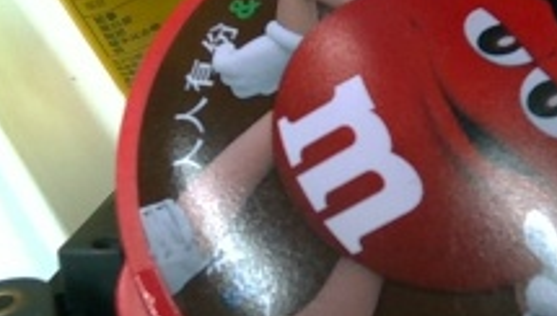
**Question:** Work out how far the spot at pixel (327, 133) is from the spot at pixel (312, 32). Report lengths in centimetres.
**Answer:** 1.4

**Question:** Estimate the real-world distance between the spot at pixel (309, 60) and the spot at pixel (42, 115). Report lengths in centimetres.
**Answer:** 10.7

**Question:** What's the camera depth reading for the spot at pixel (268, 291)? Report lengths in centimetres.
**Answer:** 6.1

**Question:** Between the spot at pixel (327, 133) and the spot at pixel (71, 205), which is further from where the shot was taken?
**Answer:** spot at pixel (71, 205)

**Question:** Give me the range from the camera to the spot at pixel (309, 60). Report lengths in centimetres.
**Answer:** 6.9

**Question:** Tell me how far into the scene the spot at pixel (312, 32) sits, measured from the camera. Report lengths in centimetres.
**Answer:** 7.1

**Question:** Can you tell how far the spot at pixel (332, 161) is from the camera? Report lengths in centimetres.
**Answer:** 6.5

